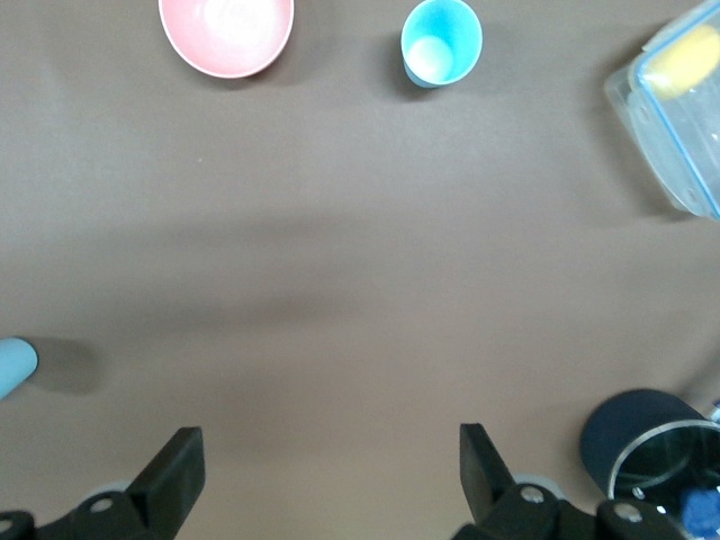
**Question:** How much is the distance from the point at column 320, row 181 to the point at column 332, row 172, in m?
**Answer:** 0.018

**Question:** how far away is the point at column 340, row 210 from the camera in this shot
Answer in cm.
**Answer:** 53.5

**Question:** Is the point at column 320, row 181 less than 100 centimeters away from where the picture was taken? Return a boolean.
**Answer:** True

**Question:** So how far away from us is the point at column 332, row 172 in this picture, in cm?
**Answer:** 52.4

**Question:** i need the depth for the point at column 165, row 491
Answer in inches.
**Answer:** 4.7

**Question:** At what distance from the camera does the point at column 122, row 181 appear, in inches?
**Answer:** 20.6

